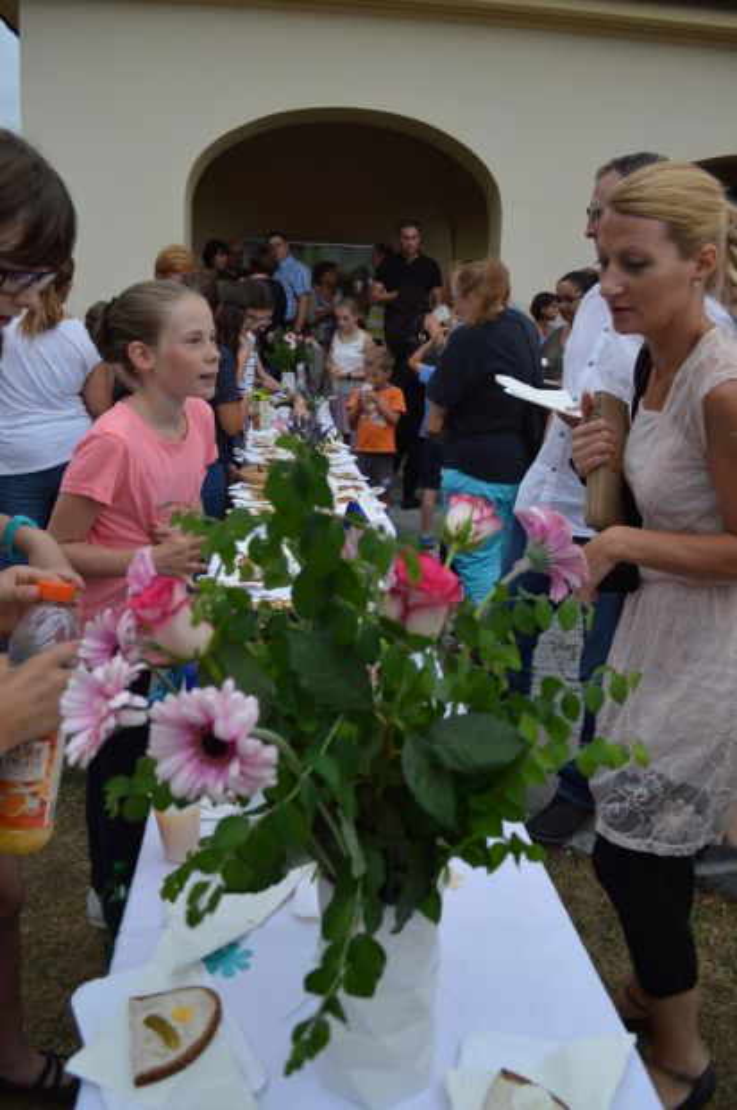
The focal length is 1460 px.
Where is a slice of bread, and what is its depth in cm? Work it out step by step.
Location: (170, 1030)
Opposite edges: (133, 1080), (210, 989)
Apparent span = √((210 - 133)² + (1080 - 989)²) = 119 px
Actual span ≈ 9.6 cm
Depth = focal length · actual span / apparent span = 1460 · 9.6 / 119 = 117.8 cm
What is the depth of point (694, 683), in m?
1.532
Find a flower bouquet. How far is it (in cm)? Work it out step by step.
Location: (337, 713)
Opposite edges: (63, 702), (626, 751)
Apparent span = √((626 - 63)² + (751 - 702)²) = 565 px
Actual span ≈ 39.1 cm
Depth = focal length · actual span / apparent span = 1460 · 39.1 / 565 = 101.0 cm
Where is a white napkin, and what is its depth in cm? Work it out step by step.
Location: (219, 922)
Opposite edges: (151, 958), (313, 865)
Apparent span = √((313 - 151)² + (958 - 865)²) = 187 px
Actual span ≈ 16.6 cm
Depth = focal length · actual span / apparent span = 1460 · 16.6 / 187 = 129.6 cm
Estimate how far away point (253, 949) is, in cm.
129.0
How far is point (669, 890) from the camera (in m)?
1.583
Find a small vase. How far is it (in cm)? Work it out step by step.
Location: (389, 1023)
Opposite edges: (360, 1105), (424, 917)
Apparent span = √((424 - 360)² + (1105 - 917)²) = 199 px
Actual span ≈ 15.1 cm
Depth = focal length · actual span / apparent span = 1460 · 15.1 / 199 = 110.8 cm
